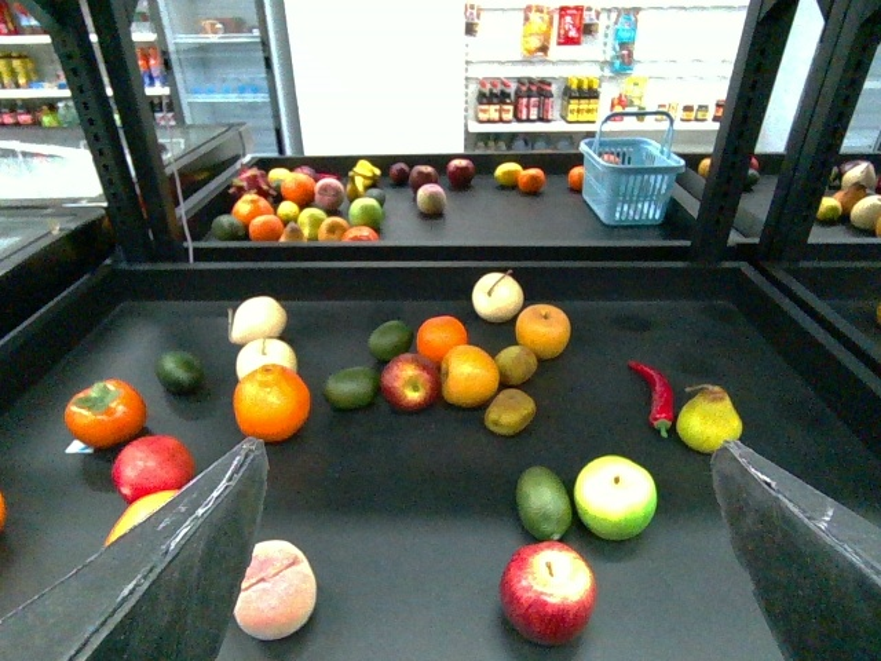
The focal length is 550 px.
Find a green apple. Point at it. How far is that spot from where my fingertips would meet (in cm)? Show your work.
Where the fingertips would meet: pixel (483, 460), depth ≈ 10.0 cm
Green apple: pixel (614, 496), depth ≈ 55.9 cm
Ahead = object depth - fingertip depth = 55.9 - 10.0 = 45.9 cm
Right of the fingertips ≈ 17.0 cm
Down from the fingertips ≈ 14.0 cm
Straight-line distance = sqrt(ahead^2 + right^2 + down^2) = sqrt(45.9^2 + 17.0^2 + 14.0^2) = 50.9 cm
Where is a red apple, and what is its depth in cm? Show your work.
Location: (548, 592)
Edge pixels: (504, 570), (591, 613)
Size in the image = sqrt((591 - 504)^2 + (613 - 570)^2) = 97 px
True size ≈ 8.1 cm
Depth = focal length * true size / size in the image = 550 * 8.1 / 97 = 45.9 cm
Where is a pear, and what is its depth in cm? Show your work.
Location: (710, 420)
Edge pixels: (676, 432), (732, 403)
Size in the image = sqrt((732 - 676)^2 + (432 - 403)^2) = 63 px
True size ≈ 7.9 cm
Depth = focal length * true size / size in the image = 550 * 7.9 / 63 = 69.0 cm
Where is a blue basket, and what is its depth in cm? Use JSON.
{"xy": [632, 179], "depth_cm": 137.2}
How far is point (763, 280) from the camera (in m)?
0.944
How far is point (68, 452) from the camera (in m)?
0.699
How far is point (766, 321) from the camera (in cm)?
90.7
